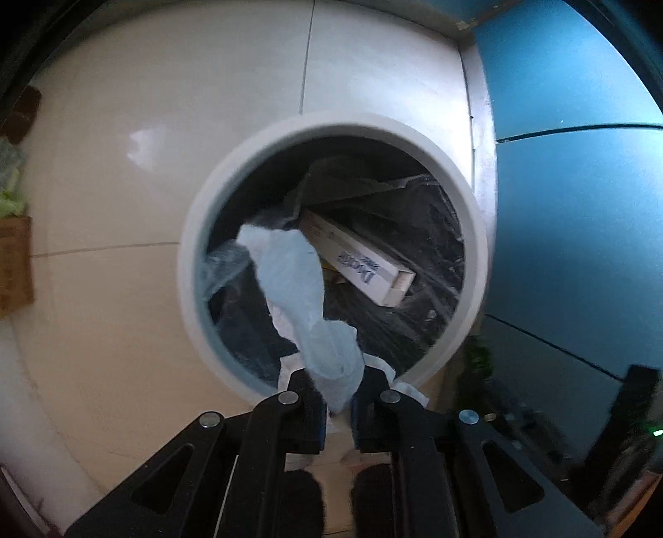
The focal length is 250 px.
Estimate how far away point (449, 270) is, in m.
0.237
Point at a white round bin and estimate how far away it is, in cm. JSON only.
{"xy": [321, 126], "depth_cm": 15.2}
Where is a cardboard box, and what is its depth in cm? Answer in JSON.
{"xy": [373, 271], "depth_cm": 29.3}
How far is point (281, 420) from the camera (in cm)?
6.9
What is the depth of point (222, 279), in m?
0.160
